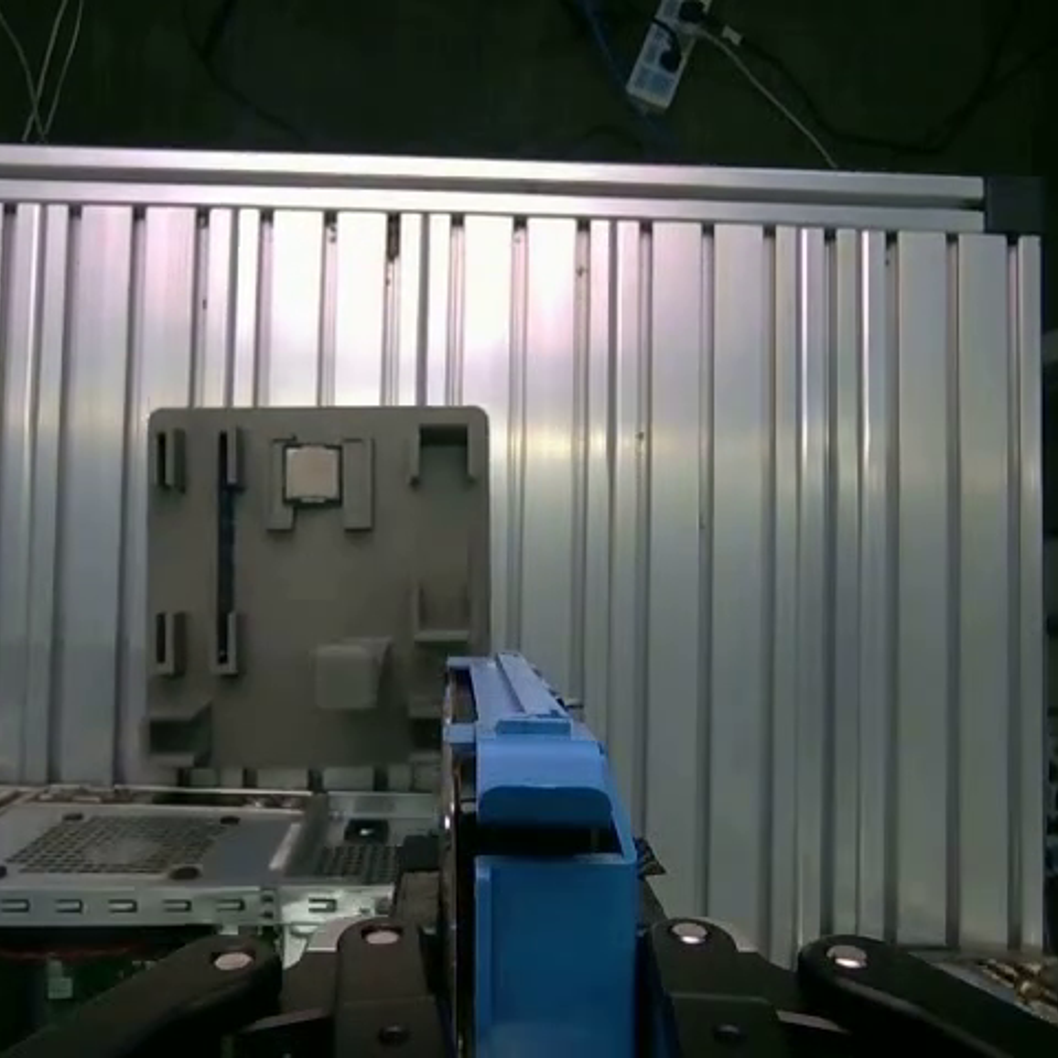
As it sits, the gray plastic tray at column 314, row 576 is 14.5 centimeters tall.
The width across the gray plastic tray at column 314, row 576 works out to 20.5 centimeters.
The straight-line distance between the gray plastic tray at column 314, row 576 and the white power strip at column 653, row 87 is 121.9 centimeters.
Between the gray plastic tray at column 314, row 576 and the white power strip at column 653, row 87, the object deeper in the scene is the white power strip.
